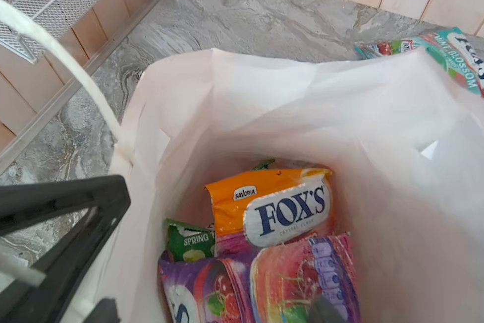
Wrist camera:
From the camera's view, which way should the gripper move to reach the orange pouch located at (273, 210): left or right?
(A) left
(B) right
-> (B) right
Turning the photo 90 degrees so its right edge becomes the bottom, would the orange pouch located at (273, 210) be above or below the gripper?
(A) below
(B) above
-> (A) below
